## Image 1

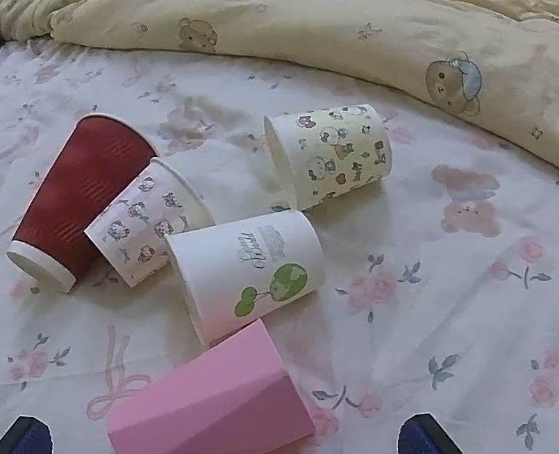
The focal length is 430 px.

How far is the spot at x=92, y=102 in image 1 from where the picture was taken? Approx. 470 millimetres
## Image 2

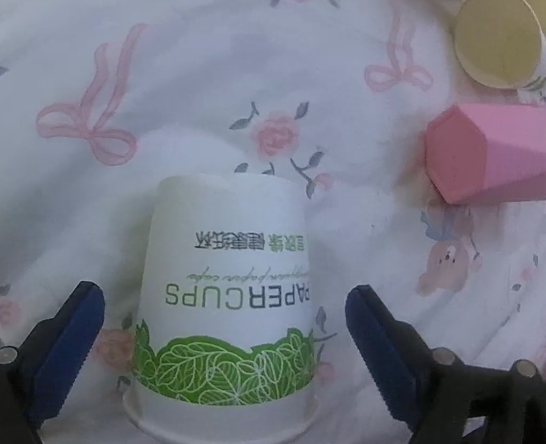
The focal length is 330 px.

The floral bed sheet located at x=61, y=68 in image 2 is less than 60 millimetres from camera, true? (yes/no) No
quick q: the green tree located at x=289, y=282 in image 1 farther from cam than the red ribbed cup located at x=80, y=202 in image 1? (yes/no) No
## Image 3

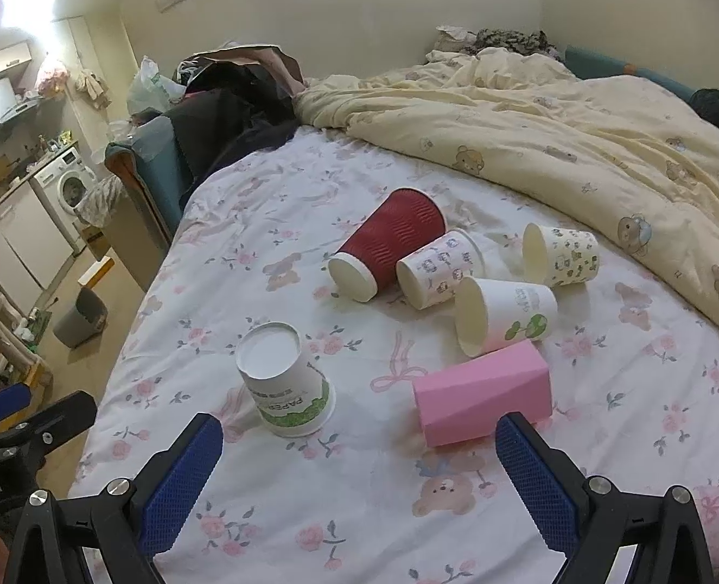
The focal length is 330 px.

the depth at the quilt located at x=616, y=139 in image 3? Approx. 449 millimetres
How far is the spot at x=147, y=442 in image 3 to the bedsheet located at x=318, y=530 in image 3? Approx. 182 millimetres
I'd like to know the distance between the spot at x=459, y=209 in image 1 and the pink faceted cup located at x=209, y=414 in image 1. Approx. 210 millimetres
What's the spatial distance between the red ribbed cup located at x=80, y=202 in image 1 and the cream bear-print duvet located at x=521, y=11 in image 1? Approx. 476 millimetres
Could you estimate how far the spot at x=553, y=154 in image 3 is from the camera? Approx. 416 millimetres
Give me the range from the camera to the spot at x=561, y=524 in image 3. Approx. 56 millimetres
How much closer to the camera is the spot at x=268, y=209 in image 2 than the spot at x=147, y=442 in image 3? 138 millimetres
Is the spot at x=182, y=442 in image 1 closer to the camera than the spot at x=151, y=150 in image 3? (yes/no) Yes
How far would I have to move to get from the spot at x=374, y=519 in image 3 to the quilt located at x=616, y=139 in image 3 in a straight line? Approx. 713 millimetres
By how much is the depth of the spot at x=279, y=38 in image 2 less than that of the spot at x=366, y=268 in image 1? 123 millimetres
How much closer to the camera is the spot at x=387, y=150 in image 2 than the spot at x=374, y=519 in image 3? 27 millimetres
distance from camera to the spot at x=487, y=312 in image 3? Approx. 244 millimetres
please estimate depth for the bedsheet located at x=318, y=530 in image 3 Approx. 192 millimetres
